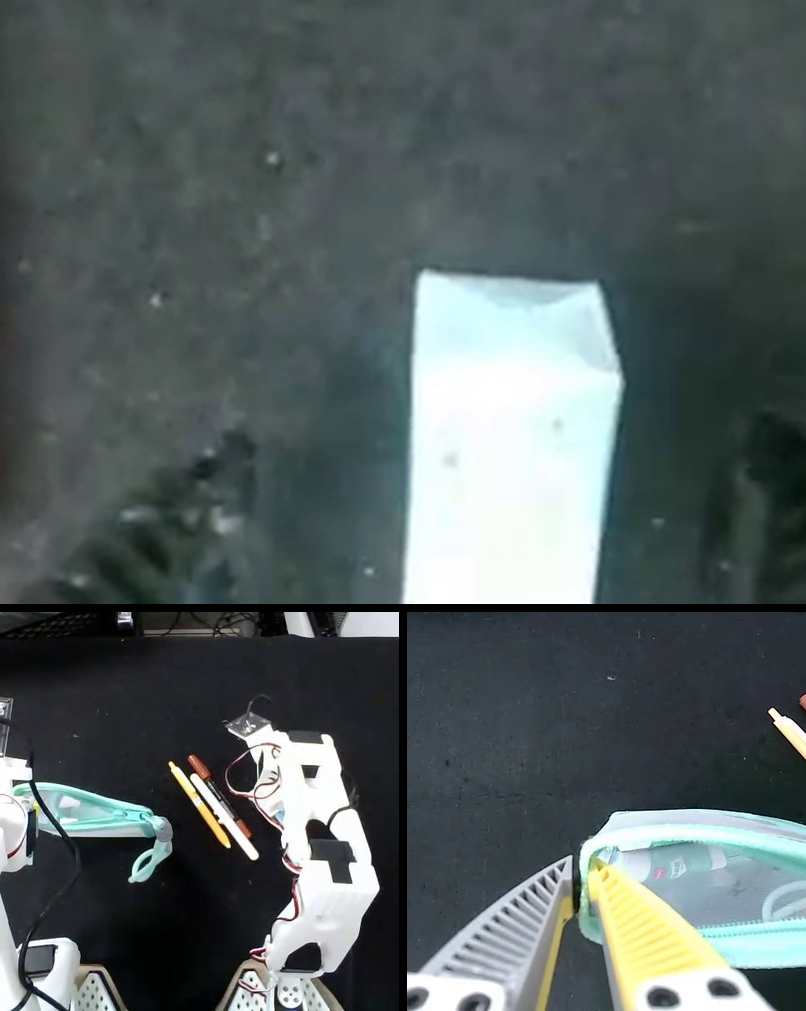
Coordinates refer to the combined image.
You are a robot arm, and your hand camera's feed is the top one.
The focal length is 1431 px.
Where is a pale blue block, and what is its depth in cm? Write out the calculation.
Position in the image: (503, 590)
Endpoints: (401, 586), (595, 596)
Apparent span = √((595 − 401)² + (596 − 586)²) = 194 px
Actual span ≈ 1.6 cm
Depth = focal length × actual span / apparent span = 1431 × 1.6 / 194 = 11.8 cm
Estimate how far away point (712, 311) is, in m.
0.13
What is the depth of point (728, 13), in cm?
11.4
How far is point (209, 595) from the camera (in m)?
0.11
